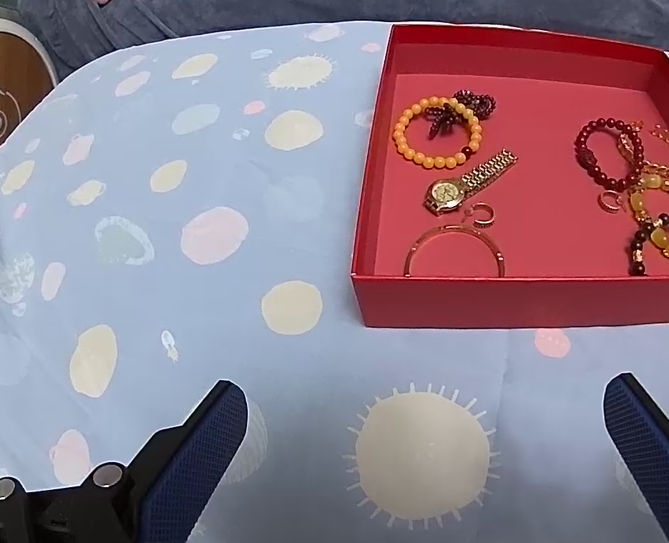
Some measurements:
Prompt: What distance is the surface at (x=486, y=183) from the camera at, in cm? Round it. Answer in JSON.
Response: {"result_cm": 26}

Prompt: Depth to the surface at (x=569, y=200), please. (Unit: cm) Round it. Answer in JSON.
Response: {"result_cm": 25}

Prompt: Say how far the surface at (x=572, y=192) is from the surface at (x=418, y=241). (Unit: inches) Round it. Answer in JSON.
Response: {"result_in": 4}

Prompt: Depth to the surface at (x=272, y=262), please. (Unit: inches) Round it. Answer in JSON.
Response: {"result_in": 10}

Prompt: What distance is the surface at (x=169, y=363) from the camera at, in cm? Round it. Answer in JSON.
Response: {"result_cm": 23}

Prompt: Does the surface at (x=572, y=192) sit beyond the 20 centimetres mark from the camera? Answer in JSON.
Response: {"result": true}

